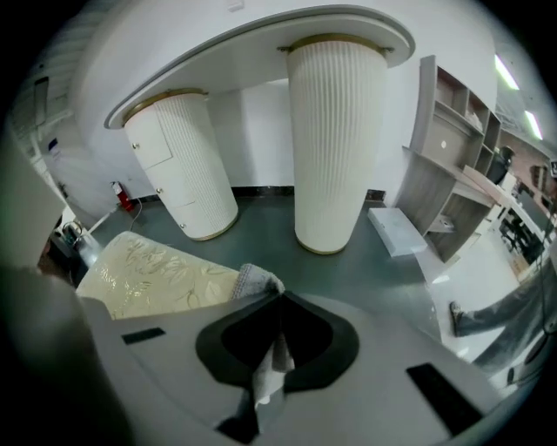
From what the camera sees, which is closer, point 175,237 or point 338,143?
point 338,143

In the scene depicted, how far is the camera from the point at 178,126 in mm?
355

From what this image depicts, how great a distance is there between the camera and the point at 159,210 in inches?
42.76

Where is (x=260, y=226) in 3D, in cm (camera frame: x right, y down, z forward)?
(-12.2, -0.1, 78.6)

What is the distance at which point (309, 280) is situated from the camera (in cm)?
52.1

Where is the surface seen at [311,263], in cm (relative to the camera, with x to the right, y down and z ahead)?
(13.9, 17.1, 57.9)

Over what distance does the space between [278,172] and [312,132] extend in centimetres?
59.2

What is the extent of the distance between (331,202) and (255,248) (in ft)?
1.430

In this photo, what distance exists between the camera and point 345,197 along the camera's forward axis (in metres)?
0.392

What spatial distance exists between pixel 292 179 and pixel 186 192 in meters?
0.665

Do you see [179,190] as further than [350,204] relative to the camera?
Yes

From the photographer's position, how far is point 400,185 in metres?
0.752

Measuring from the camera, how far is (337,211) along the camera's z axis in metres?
0.433

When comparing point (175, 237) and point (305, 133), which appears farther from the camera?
point (175, 237)

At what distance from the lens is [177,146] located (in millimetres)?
393

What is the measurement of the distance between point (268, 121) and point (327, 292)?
3.072 ft

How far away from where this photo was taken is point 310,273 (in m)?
0.544

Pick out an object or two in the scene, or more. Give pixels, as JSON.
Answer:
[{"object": "pale grey cloth", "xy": [258, 384]}, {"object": "seat", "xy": [157, 274]}]
